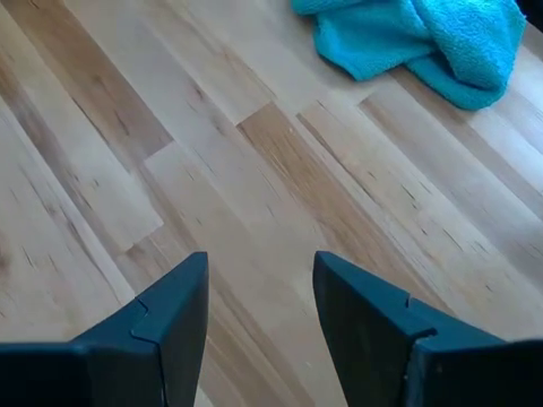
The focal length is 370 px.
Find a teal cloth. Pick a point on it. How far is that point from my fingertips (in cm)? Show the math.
Where the fingertips would meet: at (267, 266), depth ≈ 10.9 cm
Teal cloth: at (453, 37), depth ≈ 28.2 cm
Ahead = object depth - fingertip depth = 28.2 - 10.9 = 17.3 cm
Right of the fingertips ≈ 16.1 cm
Down from the fingertips ≈ -14.8 cm
Total distance = √(ahead² + right² + down²) = √(17.3² + 16.1² + (-14.8)²) = 27.9 cm
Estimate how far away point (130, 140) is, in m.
0.284
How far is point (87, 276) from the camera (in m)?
0.252
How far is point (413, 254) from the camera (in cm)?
26.2
